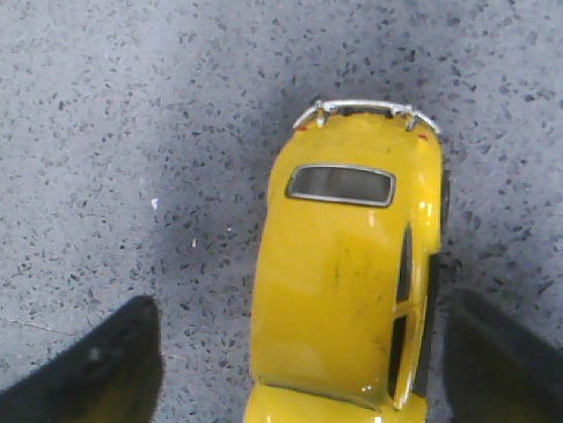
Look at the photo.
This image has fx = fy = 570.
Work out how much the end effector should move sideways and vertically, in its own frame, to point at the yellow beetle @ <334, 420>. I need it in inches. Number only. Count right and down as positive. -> (0.4, 1.1)
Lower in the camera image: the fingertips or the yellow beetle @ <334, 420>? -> the yellow beetle @ <334, 420>
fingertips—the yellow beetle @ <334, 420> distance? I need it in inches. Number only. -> 1.3
